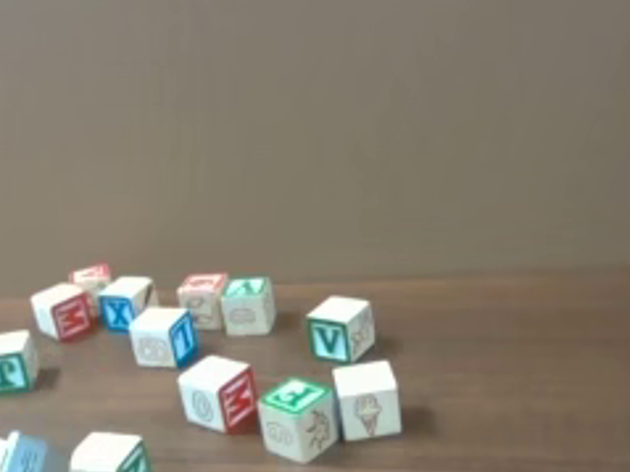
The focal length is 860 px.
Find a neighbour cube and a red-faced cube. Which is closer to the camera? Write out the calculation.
Neighbour cube: at (214, 383), depth ≈ 46.9 cm
Red-faced cube: at (61, 301), depth ≈ 61.7 cm
Depths: 46.9 < 61.7
Closer: neighbour cube
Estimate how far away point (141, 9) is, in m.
0.585
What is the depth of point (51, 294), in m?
0.630
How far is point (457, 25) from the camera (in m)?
0.540
